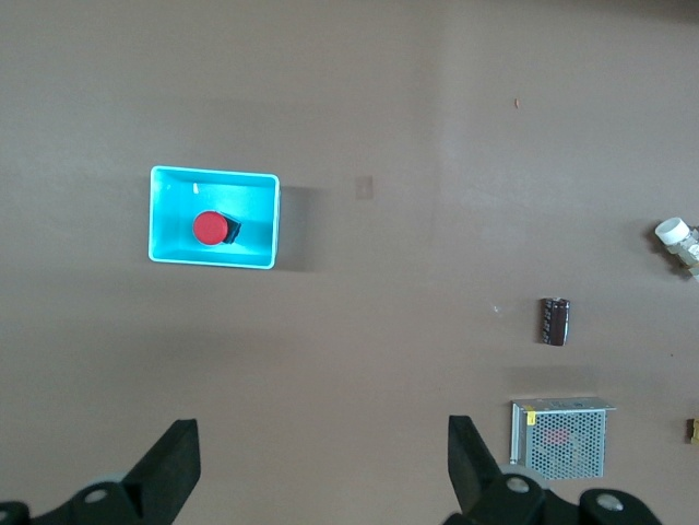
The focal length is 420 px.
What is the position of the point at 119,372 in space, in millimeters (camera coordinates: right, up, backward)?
(-315, -142, -567)

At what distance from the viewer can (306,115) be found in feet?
1.79

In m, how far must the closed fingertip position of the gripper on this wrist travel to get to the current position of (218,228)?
0.36

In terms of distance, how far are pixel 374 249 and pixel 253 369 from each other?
0.753 feet

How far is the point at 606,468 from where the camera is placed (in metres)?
0.61

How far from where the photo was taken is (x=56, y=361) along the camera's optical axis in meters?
0.56

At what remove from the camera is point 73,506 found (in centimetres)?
9.9

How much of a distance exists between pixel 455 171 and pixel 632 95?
259 millimetres

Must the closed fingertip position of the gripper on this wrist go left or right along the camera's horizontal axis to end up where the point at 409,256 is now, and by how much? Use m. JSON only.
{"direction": "right", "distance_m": 0.086}

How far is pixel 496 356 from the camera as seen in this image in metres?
0.59

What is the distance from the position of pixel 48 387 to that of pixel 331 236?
432mm

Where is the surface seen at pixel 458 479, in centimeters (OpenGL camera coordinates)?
(3.4, -6.9, -13.6)

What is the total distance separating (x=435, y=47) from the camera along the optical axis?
1.786ft

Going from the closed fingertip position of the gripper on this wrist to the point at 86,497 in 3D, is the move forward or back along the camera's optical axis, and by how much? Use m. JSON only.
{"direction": "back", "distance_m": 0.062}

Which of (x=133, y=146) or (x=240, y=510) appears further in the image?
(x=240, y=510)

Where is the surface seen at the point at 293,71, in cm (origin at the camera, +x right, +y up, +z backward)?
(-7.6, 25.0, -53.9)

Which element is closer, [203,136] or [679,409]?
[203,136]

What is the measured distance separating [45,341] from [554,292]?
27.25 inches

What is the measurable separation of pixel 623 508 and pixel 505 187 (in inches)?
20.51

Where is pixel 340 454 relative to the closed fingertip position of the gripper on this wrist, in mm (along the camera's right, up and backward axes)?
(-8, -201, -429)

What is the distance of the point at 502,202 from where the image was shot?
0.57 metres

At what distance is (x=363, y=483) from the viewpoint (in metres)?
0.60

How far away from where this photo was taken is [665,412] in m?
0.61

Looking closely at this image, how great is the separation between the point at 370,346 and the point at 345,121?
0.30 m
